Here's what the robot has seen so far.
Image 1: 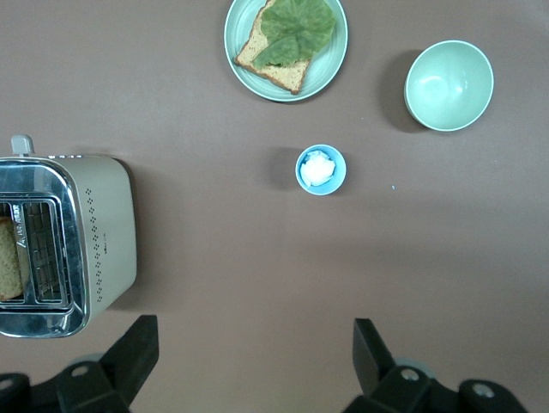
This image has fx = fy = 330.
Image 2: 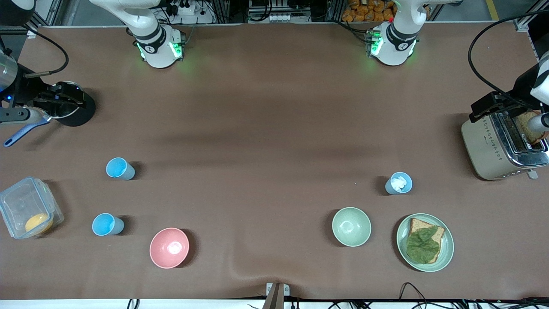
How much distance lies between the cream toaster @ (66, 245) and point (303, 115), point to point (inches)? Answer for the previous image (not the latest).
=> 16.2 inches
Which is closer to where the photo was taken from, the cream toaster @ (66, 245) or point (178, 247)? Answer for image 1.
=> the cream toaster @ (66, 245)
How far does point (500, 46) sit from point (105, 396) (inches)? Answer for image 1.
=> 27.8 inches
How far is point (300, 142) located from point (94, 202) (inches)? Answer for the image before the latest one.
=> 13.4 inches
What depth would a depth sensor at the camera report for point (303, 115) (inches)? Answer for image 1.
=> 22.7 inches
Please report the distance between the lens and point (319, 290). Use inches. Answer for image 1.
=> 24.9 inches
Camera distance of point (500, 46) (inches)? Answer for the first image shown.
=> 21.8 inches
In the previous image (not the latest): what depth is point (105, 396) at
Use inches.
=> 3.4 inches
